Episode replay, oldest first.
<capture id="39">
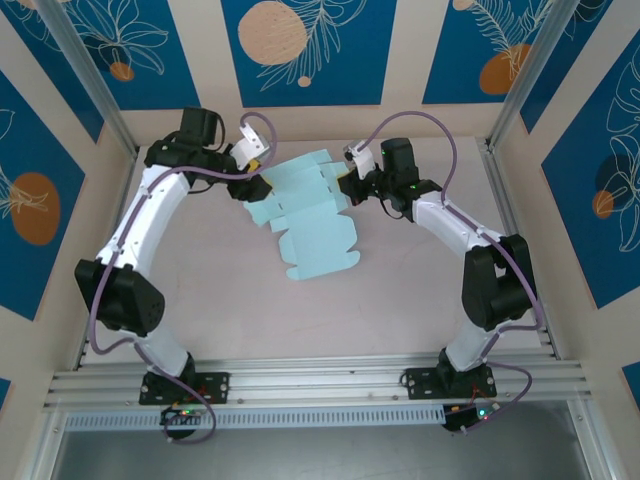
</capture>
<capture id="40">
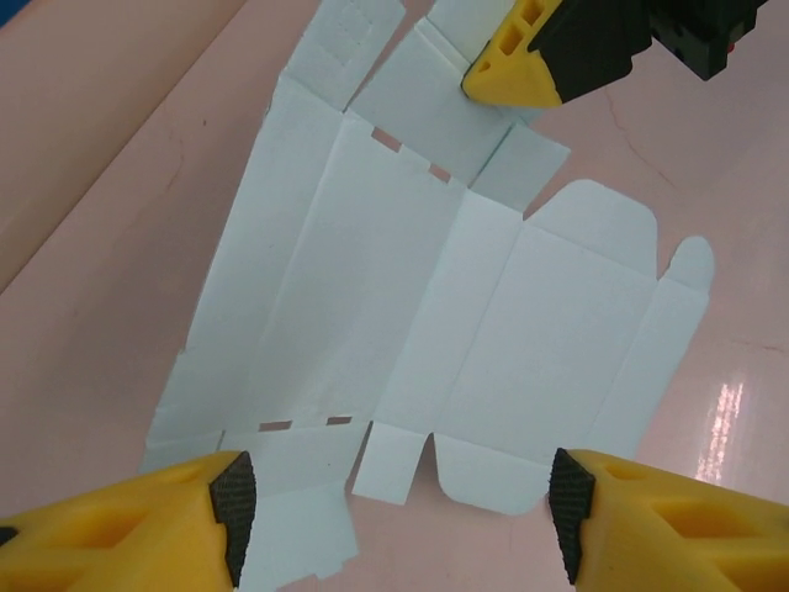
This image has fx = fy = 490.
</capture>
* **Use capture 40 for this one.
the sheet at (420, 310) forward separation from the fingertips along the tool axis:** 183 mm
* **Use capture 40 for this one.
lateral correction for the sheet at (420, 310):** right: 11 mm
